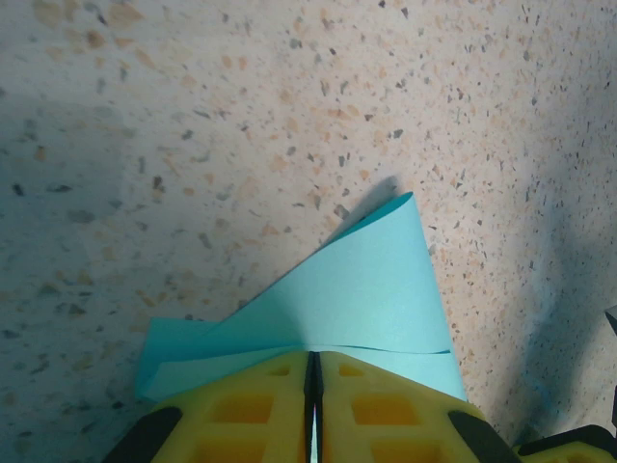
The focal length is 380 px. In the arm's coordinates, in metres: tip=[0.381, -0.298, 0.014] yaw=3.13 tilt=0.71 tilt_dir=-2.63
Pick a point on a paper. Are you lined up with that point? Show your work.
Paper: pixel (362, 298)
Going straight down, the gripper lands at: (306, 364)
Gap right in the picture ≈ 0.016 m
Gap up in the picture ≈ 0.015 m
Picture right, in the arm's axes = (cos(yaw), sin(yaw)) = (cos(3.13), sin(3.13)) = (-1.000, 0.012)
Picture up, in the arm's axes = (-sin(yaw), cos(yaw)) = (-0.012, -1.000)
Move = gap right × picture right + gap up × picture up = 0.016 × (-1.000, 0.012) + 0.015 × (-0.012, -1.000) = (-0.016, -0.015) m
New position = tip + move = (0.381, -0.298) + (-0.016, -0.015) = (0.365, -0.313) m
Length of the move = √((-0.016)² + (-0.015)²) = 0.022 m
Lined up (within 0.02 m)? 0.022 ≥ 0.02, so no
